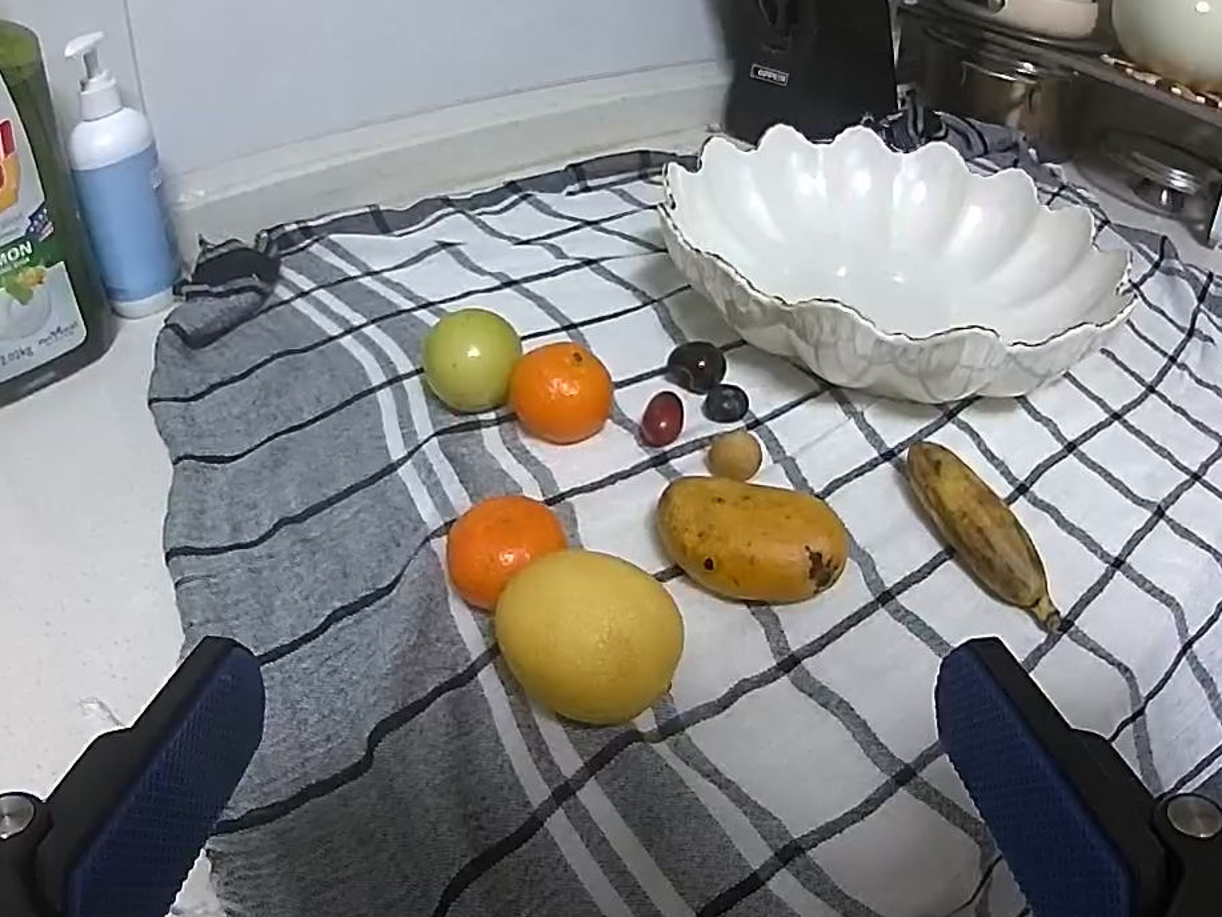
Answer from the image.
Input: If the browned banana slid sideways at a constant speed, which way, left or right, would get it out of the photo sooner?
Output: right
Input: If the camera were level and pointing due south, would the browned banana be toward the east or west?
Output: west
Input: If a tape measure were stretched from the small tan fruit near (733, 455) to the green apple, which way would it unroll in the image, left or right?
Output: left
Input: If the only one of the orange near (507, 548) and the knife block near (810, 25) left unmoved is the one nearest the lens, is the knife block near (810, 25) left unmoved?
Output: no
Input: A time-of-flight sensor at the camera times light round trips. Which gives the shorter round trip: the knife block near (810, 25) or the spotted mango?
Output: the spotted mango
